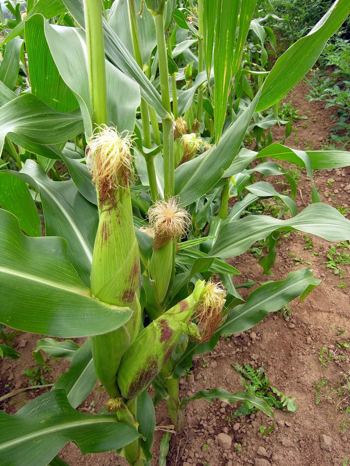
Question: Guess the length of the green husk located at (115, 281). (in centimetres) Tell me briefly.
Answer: Looks like 24.6 centimetres.

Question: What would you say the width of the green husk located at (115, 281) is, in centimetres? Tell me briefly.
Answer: Around 5.7 centimetres, I'd say.

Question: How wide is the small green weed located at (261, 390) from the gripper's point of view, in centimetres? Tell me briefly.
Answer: Somewhere near 11.8 centimetres.

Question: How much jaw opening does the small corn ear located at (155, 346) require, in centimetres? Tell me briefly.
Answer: It's about 5.2 centimetres across.

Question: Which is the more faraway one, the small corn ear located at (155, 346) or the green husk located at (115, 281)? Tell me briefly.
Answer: The small corn ear is the farther one.

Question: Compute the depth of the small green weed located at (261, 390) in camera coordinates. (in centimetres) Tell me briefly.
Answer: About 87.1 centimetres.

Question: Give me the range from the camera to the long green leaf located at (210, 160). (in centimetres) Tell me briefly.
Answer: 59.5 centimetres, roughly.

